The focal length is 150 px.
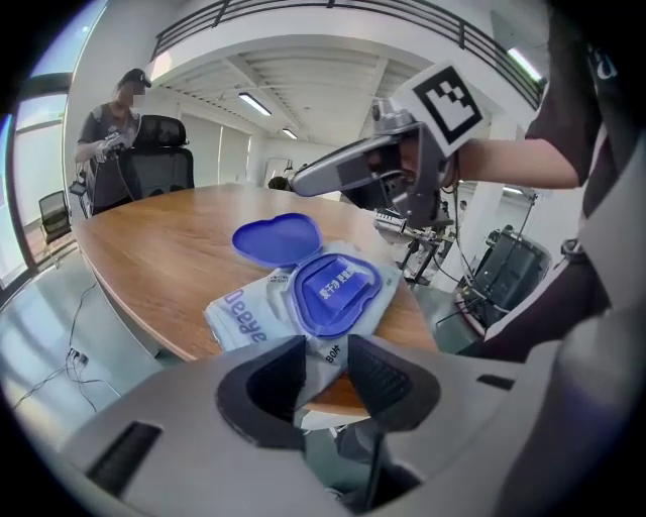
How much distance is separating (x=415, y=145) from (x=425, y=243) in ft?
6.405

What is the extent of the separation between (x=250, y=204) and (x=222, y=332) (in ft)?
1.565

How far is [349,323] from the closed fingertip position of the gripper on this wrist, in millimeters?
14

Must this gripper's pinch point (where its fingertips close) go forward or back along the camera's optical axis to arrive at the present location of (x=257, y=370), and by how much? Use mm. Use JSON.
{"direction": "back", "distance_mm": 52}

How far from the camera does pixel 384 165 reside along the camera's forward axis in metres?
0.116

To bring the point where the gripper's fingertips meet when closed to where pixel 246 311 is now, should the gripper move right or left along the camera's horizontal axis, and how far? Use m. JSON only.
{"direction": "left", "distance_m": 0.069}

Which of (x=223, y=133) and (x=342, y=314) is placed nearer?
(x=342, y=314)

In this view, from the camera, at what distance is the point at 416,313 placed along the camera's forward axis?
17.4cm

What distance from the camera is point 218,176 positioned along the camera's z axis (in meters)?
3.745

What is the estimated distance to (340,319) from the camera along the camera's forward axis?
0.118 meters

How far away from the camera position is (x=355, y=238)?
0.363 metres

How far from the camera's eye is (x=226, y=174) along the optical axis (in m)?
4.010

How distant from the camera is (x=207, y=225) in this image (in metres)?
0.272

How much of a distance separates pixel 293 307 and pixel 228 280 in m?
0.098

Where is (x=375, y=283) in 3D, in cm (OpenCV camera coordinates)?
(5.7, 2.6, 16.2)

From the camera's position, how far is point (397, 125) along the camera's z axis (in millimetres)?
94

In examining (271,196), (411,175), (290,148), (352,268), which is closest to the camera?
(411,175)

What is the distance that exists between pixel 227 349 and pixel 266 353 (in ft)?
0.133

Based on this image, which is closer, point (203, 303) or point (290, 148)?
point (203, 303)

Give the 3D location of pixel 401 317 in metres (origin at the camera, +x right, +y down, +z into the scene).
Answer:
(0.091, 0.069, 0.164)

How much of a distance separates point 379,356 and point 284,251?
0.139 m

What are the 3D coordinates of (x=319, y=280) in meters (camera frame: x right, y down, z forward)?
(-0.005, 0.020, 0.146)

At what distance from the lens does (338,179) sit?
0.124 m

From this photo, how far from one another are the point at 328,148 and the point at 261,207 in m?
5.398

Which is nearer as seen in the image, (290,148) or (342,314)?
(342,314)

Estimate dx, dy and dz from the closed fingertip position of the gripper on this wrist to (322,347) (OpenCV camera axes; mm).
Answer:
(-9, 10, -10)

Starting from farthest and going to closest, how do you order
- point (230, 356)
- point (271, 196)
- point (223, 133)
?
point (223, 133), point (271, 196), point (230, 356)
